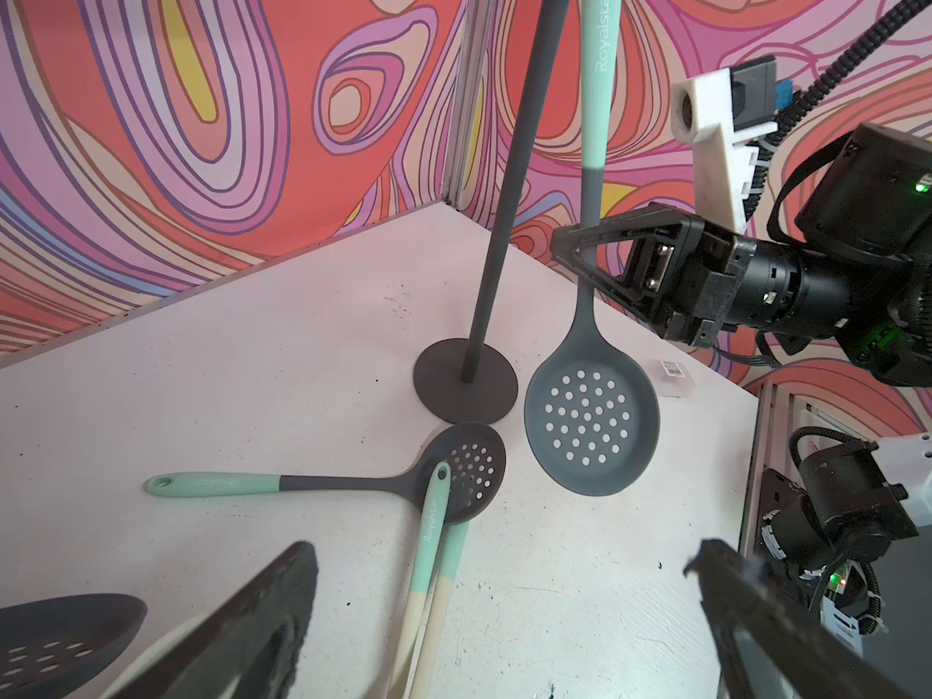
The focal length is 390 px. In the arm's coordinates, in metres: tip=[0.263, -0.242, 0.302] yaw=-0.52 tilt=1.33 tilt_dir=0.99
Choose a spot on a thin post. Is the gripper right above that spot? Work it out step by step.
Thin post: at (508, 199)
Spot straight below the gripper: below the picture
Gap right in the picture ≈ 0.012 m
Gap up in the picture ≈ 0.305 m
Picture right, in the arm's axes = (cos(yaw), sin(yaw)) = (cos(-0.52), sin(-0.52)) = (0.868, -0.497)
Picture up, in the arm's axes = (-sin(yaw), cos(yaw)) = (0.497, 0.868)
Move = gap right · picture right + gap up · picture up = 0.012 · (0.868, -0.497) + 0.305 · (0.497, 0.868) = (0.162, 0.259) m
Goal = tip + move = (0.263, -0.242) + (0.162, 0.259) = (0.425, 0.017) m
Distance to move = √(0.162² + 0.259²) = 0.305 m
Lined up (within 0.02 m)? 0.305 ≥ 0.02, so no
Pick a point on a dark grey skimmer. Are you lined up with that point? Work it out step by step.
Dark grey skimmer: at (591, 423)
Spot straight below the gripper: below the picture
Gap right in the picture ≈ 0.096 m
Gap up in the picture ≈ 0.144 m
Picture right, in the arm's axes = (cos(yaw), sin(yaw)) = (cos(-0.52), sin(-0.52)) = (0.868, -0.497)
Picture up, in the arm's axes = (-sin(yaw), cos(yaw)) = (0.497, 0.868)
Move = gap right · picture right + gap up · picture up = 0.096 · (0.868, -0.497) + 0.144 · (0.497, 0.868) = (0.155, 0.077) m
Goal = tip + move = (0.263, -0.242) + (0.155, 0.077) = (0.418, -0.165) m
Distance to move = √(0.155² + 0.077²) = 0.173 m
Lined up (within 0.02 m)? 0.173 ≥ 0.02, so no
